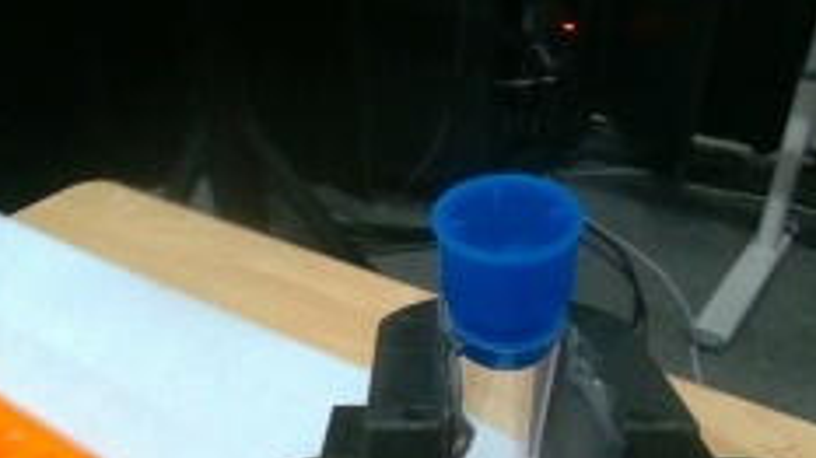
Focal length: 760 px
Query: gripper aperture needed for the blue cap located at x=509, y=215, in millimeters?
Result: 12 mm
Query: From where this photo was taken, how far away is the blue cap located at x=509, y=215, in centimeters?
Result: 7.4 cm
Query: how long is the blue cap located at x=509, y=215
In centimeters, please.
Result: 1.9 cm
